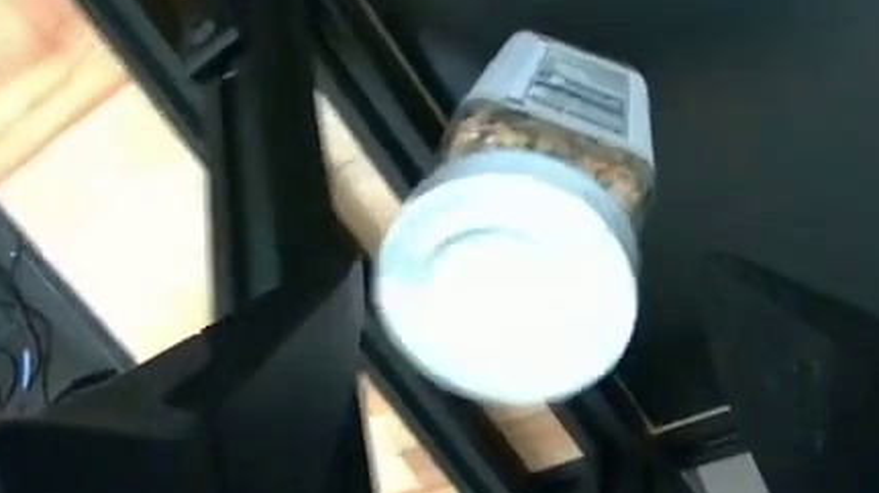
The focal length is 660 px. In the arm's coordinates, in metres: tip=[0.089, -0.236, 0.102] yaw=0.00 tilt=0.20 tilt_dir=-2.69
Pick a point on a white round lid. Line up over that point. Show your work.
White round lid: at (508, 296)
Where the gripper would land: (534, 276)
Error right in the picture ~ -0.004 m
Error up in the picture ~ -0.004 m
Picture right, in the arm's axes = (cos(yaw), sin(yaw)) = (cos(0.00), sin(0.00)) = (1.000, 0.000)
Picture up, in the arm's axes = (-sin(yaw), cos(yaw)) = (0.000, 1.000)
Move = error right * picture right + error up * picture up = -0.004 * (1.000, 0.000) + (-0.004) * (0.000, 1.000) = (-0.004, -0.004) m
New position = tip + move = (0.089, -0.236) + (-0.004, -0.004) = (0.085, -0.240) m
Distance to move = sqrt((-0.004)**2 + (-0.004)**2) = 0.006 m
Lined up before the move (within 0.02 m)? 0.006 < 0.02, so yes
